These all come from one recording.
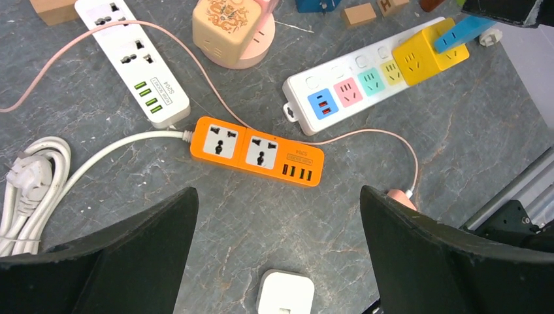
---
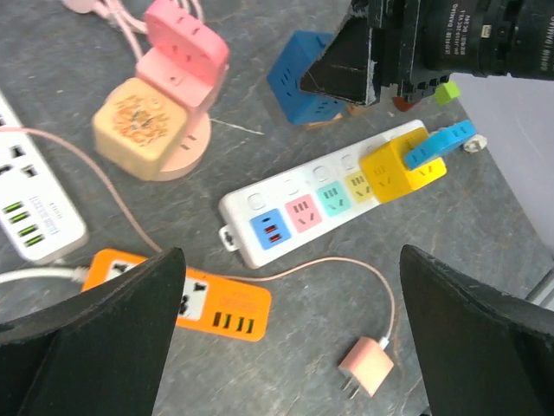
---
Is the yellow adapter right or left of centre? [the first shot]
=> right
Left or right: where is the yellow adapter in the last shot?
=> left
